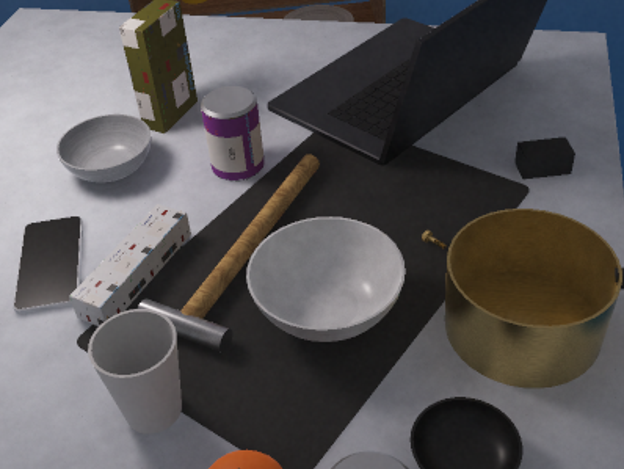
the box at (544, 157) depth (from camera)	1040 mm.
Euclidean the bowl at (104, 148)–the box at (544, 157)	611 mm.
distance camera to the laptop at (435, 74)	1020 mm.
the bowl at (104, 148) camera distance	1155 mm.
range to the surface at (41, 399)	843 mm.
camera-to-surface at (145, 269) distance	942 mm.
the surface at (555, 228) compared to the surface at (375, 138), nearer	The surface at (555, 228).
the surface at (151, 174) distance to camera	1116 mm.
